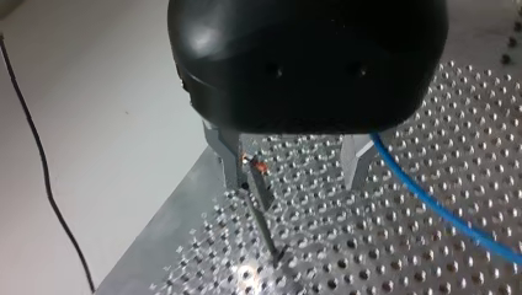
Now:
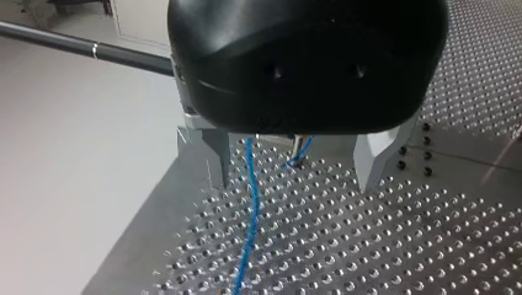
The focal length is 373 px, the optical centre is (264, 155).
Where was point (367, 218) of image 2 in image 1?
[450, 110]
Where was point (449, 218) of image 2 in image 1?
out of view
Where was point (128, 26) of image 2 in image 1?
out of view
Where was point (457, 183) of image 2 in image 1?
out of view
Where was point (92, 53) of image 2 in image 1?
out of view
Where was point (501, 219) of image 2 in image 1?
out of view
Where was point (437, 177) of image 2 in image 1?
out of view
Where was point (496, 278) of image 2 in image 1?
out of view
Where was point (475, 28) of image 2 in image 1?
out of view
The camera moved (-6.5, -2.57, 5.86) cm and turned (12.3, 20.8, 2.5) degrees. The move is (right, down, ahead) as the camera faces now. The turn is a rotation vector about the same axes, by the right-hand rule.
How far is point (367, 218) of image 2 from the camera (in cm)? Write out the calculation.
Same point in image 1: (450, 110)
Lens distortion: small
With the camera's turn undone = (450, 110) rotated by (-12.3, -20.8, -2.5) degrees = (300, 187)
Disparity in x = 300 - 367 = -67 px
Pixels from centre = 300 - 264 = 36 px
Depth = (focal length * move right - pixels from centre * move ahead) / disparity = (373 * (-6.5) - 36 * 5.86) / (-67) = (-2424.5 - 210.96) / (-67) = -2635.46 / (-67) = 39.3 cm
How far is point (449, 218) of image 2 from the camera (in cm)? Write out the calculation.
Same point in image 1: out of view, so can't triangulate
Depth by eye: about 39.6 cm
